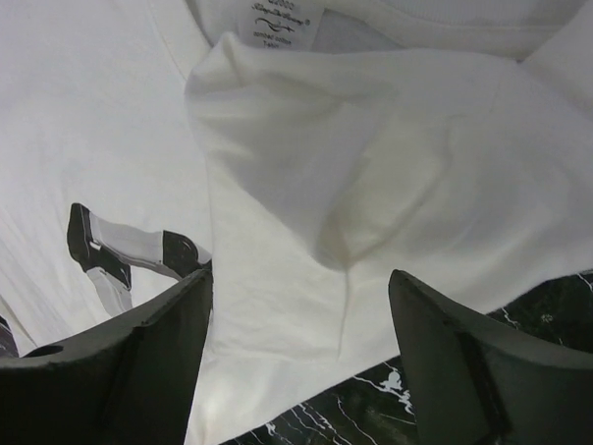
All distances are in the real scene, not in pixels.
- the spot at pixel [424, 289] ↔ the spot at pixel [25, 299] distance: 0.468 m
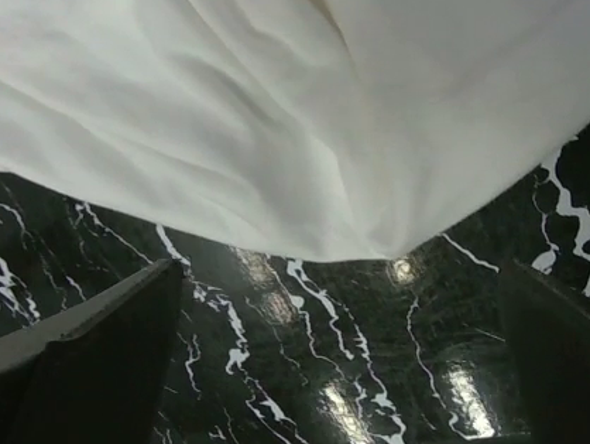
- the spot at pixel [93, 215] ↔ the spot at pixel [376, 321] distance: 0.152 m
